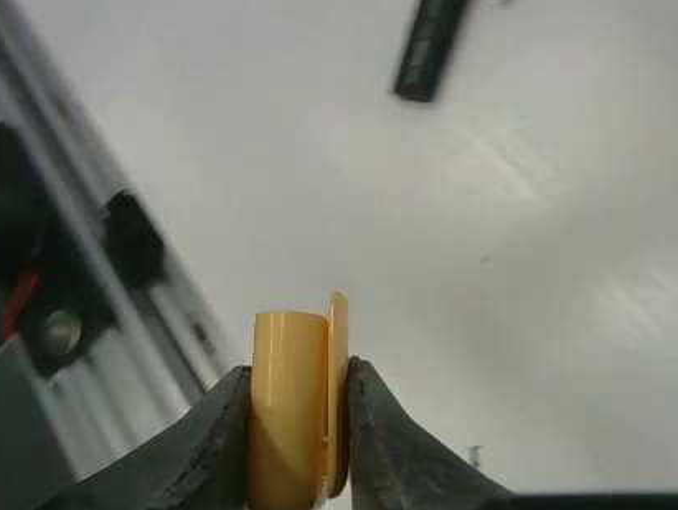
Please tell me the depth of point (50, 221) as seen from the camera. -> 43.6 centimeters
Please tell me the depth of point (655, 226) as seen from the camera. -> 28.3 centimeters
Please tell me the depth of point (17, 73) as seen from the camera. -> 50.6 centimeters
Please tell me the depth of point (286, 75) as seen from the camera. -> 39.0 centimeters
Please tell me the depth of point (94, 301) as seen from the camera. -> 40.8 centimeters
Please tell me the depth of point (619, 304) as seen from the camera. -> 28.1 centimeters
